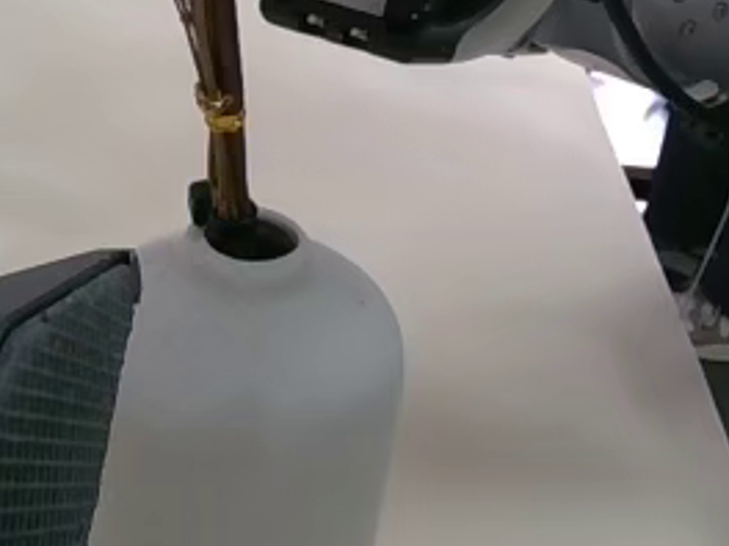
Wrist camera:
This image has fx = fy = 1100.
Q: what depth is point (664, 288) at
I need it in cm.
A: About 38.5 cm from the camera.
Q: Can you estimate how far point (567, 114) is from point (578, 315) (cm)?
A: About 16.3 cm apart.
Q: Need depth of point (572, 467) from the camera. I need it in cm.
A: Somewhere near 30.8 cm.
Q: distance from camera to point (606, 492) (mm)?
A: Roughly 302 mm from the viewpoint.
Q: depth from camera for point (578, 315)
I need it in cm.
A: That's 36.7 cm.
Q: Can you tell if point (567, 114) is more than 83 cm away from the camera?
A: No
